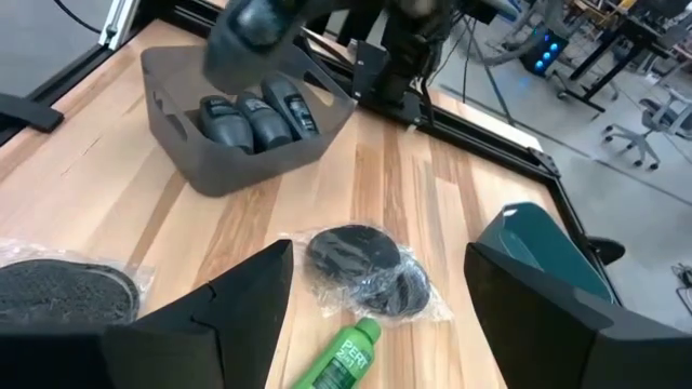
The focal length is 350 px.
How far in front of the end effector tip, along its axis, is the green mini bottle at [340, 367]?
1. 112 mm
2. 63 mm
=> 1. 112 mm
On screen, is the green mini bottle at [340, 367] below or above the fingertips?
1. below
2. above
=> 1. below
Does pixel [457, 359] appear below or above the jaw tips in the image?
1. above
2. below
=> 2. below
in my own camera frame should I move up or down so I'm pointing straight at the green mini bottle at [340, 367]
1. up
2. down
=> 2. down
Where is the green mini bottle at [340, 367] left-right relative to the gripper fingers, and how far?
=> 15 mm to the left
